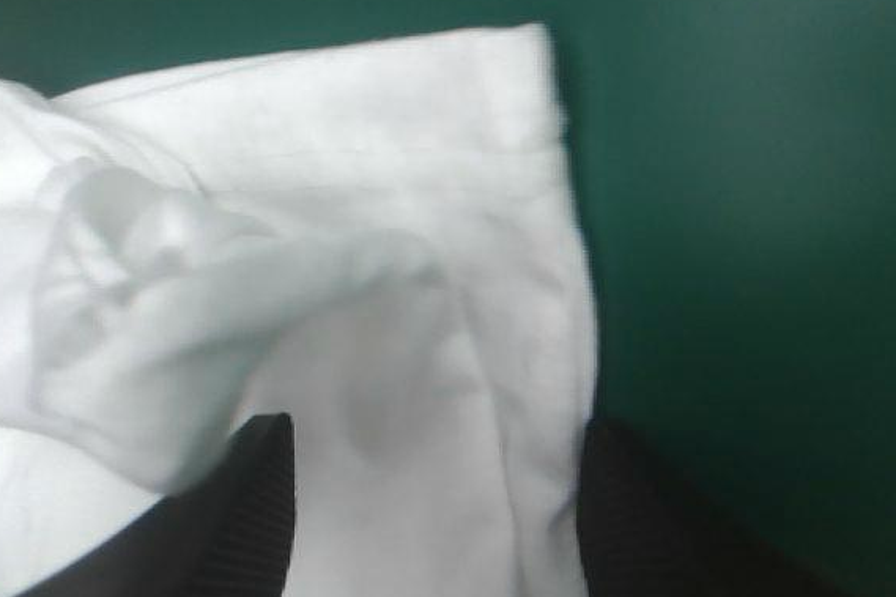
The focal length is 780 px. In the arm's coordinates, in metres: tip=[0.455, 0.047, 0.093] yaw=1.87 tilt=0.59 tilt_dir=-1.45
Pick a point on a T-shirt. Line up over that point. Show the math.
T-shirt: pixel (402, 163)
Going straight down, the gripper lands at: (460, 455)
Error right in the image ≈ -0.014 m
Error up in the image ≈ 0.046 m
Image right, in the arm's axes = (cos(yaw), sin(yaw)) = (cos(1.87), sin(1.87)) = (-0.295, 0.956)
Image up, in the arm's axes = (-sin(yaw), cos(yaw)) = (-0.956, -0.295)
Move = error right × image right + error up × image up = -0.014 × (-0.295, 0.956) + 0.046 × (-0.956, -0.295) = (-0.040, -0.027) m
Goal = tip + move = (0.455, 0.047) + (-0.040, -0.027) = (0.415, 0.020) m
Distance to move = √((-0.040)² + (-0.027)²) = 0.048 m
Lined up before the move (within 0.02 m)? 0.048 ≥ 0.02, so no
